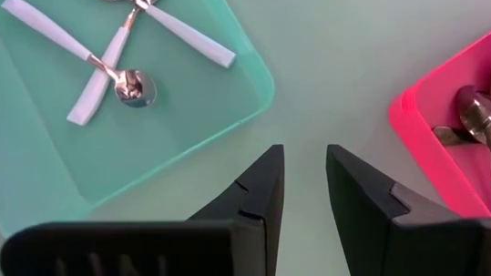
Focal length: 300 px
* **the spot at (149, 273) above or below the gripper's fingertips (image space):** below
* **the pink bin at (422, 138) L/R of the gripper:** right
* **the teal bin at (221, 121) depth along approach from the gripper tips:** 13.9 cm
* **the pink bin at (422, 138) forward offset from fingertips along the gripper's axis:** 10.1 cm
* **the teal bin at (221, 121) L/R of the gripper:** left
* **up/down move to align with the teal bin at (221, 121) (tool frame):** 4.2 cm down
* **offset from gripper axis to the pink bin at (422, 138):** 9.1 cm to the right and 4.0 cm down
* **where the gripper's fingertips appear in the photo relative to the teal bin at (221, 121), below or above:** below
